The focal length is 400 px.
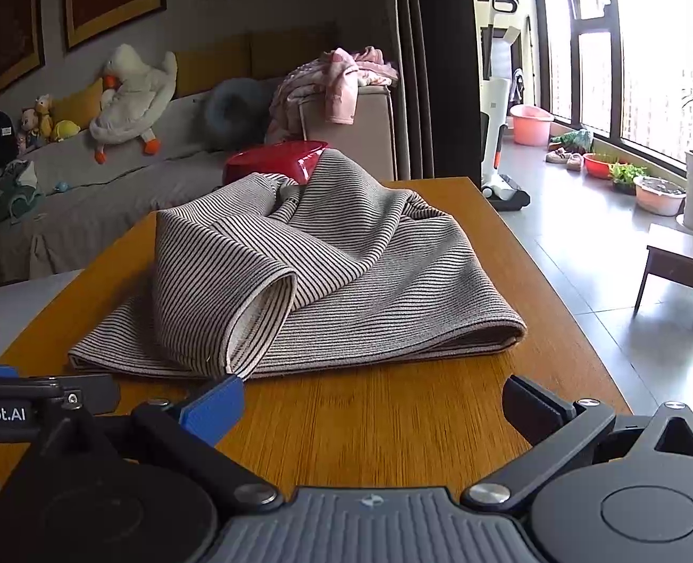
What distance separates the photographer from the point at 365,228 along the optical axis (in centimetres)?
36.7

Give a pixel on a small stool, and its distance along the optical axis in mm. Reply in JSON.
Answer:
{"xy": [687, 264], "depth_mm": 884}

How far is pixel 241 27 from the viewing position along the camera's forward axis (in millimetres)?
1550

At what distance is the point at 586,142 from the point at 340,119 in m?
2.688

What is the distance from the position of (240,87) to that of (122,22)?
0.954m

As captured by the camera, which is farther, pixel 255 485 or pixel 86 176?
pixel 86 176

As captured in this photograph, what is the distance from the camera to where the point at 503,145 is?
3184 millimetres

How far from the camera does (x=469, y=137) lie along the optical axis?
148.0cm

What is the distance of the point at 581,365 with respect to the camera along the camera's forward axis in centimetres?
21.5

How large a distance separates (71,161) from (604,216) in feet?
9.134

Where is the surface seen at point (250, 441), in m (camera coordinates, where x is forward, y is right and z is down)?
(0.203, -0.054, 0.088)

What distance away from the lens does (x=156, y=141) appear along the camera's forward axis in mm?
1582

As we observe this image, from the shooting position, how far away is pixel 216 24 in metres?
1.543

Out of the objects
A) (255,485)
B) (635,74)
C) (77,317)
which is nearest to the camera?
(255,485)

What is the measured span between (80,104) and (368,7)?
157.9 cm

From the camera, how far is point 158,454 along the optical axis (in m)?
0.075

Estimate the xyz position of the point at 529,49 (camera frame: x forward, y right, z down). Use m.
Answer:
(3.290, 1.859, -2.427)

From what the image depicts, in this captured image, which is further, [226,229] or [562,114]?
[562,114]
